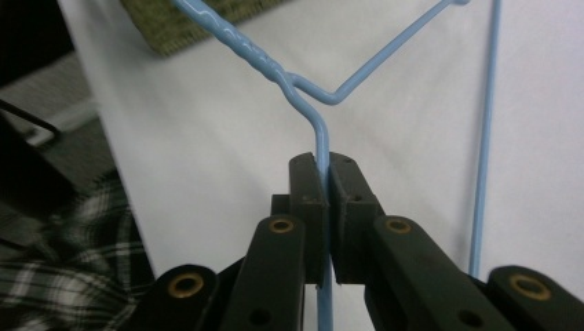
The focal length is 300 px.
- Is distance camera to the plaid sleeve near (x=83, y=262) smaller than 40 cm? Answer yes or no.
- yes
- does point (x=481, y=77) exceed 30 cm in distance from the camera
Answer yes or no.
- no
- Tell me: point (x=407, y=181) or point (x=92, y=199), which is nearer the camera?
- point (x=407, y=181)
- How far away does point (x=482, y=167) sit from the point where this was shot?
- 16.1 cm
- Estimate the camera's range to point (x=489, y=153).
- 16.4 cm
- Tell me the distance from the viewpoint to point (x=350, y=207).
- 7.4 cm
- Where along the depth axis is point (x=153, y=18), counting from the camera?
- 19.5 cm
